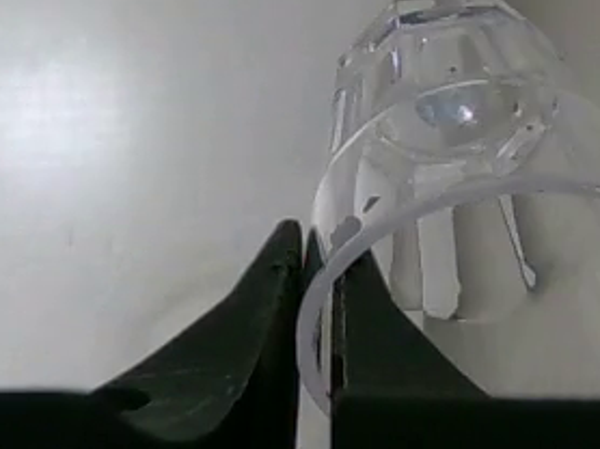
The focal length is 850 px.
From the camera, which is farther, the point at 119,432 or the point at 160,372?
the point at 160,372

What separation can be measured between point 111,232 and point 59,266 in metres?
0.018

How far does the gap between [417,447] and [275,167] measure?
0.248 metres

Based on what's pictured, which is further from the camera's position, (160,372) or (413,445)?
(160,372)

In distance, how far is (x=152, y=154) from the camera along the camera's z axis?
0.258 meters

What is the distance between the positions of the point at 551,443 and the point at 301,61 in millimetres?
236

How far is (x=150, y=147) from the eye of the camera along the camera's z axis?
0.842ft

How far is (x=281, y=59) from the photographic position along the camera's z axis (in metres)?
0.258

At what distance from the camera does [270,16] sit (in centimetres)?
24.8

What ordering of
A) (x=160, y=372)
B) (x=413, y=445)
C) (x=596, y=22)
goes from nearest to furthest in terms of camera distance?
(x=413, y=445), (x=160, y=372), (x=596, y=22)

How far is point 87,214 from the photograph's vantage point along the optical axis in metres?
0.261

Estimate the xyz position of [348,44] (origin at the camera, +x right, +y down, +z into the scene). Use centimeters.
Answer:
(1.5, -5.7, 26.4)

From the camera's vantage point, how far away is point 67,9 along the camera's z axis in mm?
223

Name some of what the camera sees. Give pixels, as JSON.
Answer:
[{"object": "clear plastic cup", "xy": [478, 162]}]

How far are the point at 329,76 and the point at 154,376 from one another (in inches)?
7.62

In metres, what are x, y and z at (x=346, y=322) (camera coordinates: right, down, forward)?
(0.006, 0.011, 0.100)

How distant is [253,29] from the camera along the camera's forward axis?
0.249 metres

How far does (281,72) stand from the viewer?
26.1cm
